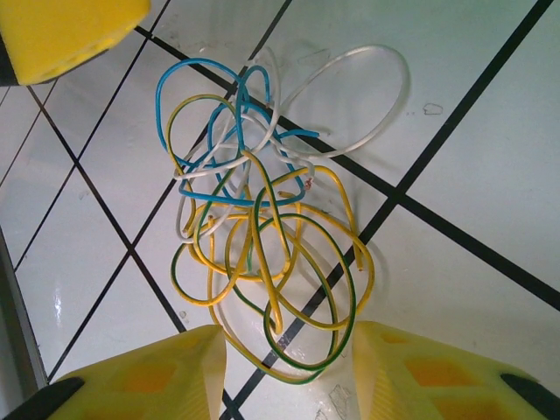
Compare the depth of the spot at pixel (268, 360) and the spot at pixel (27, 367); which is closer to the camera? spot at pixel (268, 360)
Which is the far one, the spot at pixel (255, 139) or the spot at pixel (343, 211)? spot at pixel (255, 139)
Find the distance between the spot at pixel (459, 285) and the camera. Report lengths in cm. 10.0
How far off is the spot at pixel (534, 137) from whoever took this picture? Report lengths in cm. 9.7
